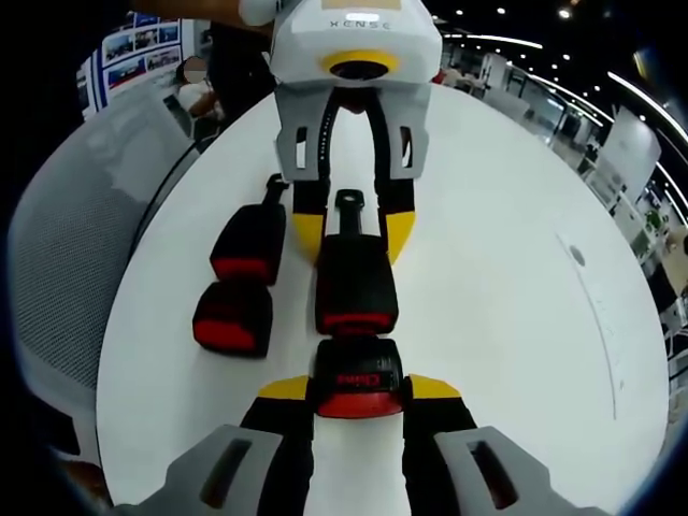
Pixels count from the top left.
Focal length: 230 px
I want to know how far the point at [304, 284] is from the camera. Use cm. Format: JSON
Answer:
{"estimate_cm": 17.5}
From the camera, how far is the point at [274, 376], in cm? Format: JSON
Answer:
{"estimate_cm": 13.3}
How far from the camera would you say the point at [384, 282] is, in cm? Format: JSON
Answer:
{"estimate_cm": 14.5}
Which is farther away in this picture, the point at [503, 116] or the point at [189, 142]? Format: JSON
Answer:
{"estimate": "point at [503, 116]"}
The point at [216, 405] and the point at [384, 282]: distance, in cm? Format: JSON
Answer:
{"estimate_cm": 14.5}
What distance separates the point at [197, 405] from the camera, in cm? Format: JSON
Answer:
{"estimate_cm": 11.1}
